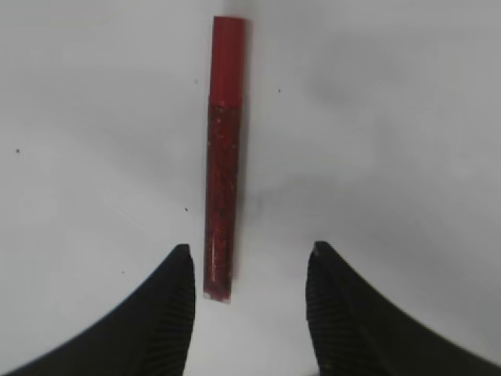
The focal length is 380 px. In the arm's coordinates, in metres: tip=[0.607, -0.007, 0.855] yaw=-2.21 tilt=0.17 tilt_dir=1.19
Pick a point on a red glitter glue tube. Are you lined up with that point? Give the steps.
Red glitter glue tube: pixel (221, 157)
Going straight down, the gripper lands at: (267, 167)
Gap right in the picture ≈ -0.019 m
Gap up in the picture ≈ 0.010 m
Picture right, in the arm's axes = (cos(yaw), sin(yaw)) = (cos(-2.21), sin(-2.21)) = (-0.597, -0.803)
Picture up, in the arm's axes = (-sin(yaw), cos(yaw)) = (0.803, -0.597)
Move = gap right × picture right + gap up × picture up = -0.019 × (-0.597, -0.803) + 0.010 × (0.803, -0.597) = (0.019, 0.009) m
Goal = tip + move = (0.607, -0.007) + (0.019, 0.009) = (0.626, 0.002) m
Length of the move = √(0.019² + 0.009²) = 0.021 m
Lined up (within 0.02 m)? 0.021 ≥ 0.02, so no
